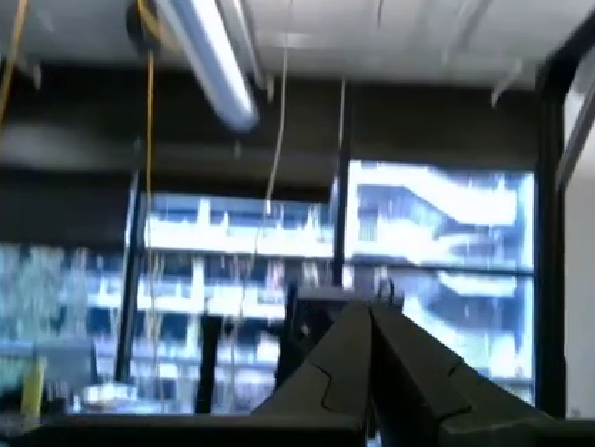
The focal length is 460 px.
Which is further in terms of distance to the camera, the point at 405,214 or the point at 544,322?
the point at 405,214

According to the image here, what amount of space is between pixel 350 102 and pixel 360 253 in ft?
3.960

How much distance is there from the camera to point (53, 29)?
128.54 inches

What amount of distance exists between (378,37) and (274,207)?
1425 millimetres

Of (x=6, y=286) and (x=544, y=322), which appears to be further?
(x=6, y=286)

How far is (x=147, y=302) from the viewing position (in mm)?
3507

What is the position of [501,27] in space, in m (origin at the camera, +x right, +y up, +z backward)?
(1.323, 1.266, -2.951)

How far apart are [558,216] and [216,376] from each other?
1017mm

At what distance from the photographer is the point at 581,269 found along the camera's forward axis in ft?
10.201

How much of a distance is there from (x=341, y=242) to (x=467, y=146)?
4.158ft

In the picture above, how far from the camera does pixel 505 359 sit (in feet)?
11.109

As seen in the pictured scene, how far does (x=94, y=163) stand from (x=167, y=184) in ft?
1.845

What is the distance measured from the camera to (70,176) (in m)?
3.571

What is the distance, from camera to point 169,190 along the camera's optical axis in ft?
11.830

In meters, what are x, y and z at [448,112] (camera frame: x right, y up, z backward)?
(1.218, 0.892, -3.675)

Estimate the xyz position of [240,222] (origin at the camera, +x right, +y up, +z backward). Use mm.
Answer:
(-434, 8, -3594)

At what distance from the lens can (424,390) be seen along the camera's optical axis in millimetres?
64

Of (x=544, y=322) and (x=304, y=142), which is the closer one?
(x=544, y=322)

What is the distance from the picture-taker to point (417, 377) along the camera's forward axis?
0.222ft

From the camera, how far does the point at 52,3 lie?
300.8 cm

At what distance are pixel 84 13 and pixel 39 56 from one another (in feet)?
2.506
